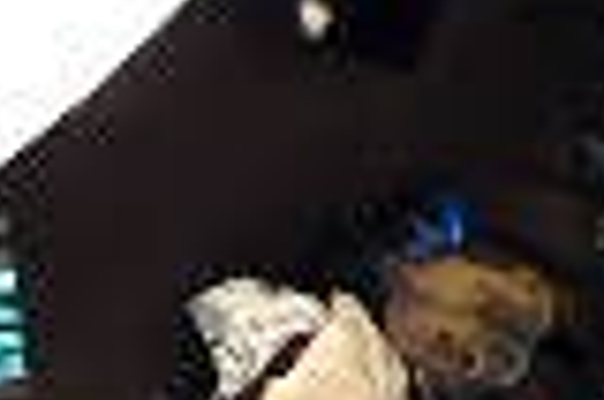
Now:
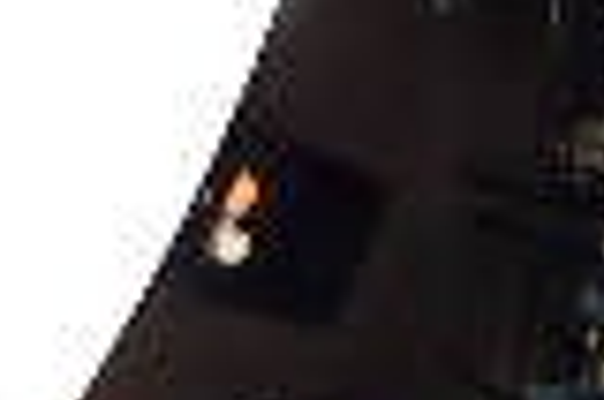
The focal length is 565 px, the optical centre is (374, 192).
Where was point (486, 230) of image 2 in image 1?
[540, 19]
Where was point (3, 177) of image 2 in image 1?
out of view
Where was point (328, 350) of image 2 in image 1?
[403, 124]
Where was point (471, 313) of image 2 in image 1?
[530, 101]
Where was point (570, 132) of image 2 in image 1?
out of view
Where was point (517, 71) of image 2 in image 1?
out of view
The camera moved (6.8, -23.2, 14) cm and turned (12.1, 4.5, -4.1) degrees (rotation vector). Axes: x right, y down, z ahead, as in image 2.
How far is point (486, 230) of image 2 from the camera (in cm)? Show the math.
Same point in image 1: (540, 19)
Lens distortion: too large to triangulate
Depth by eye ≈ 153.1 cm
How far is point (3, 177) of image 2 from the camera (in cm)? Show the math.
Same point in image 1: out of view, so can't triangulate
Depth by eye ≈ 18.8 cm
